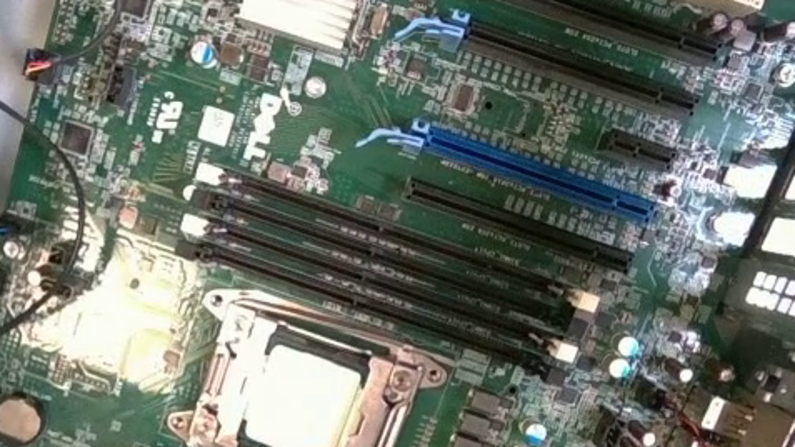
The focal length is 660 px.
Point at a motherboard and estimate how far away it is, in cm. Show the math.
Location: (424, 145)
Opposite edges: (59, 144), (730, 274)
Span in the image = √((730 − 59)² + (274 − 144)²) = 683 px
True span ≈ 26.8 cm
Depth = focal length × true span ÷ span in the image = 660 × 26.8 ÷ 683 = 25.9 cm
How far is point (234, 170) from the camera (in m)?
0.258
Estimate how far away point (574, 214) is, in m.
0.251
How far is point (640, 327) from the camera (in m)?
0.256
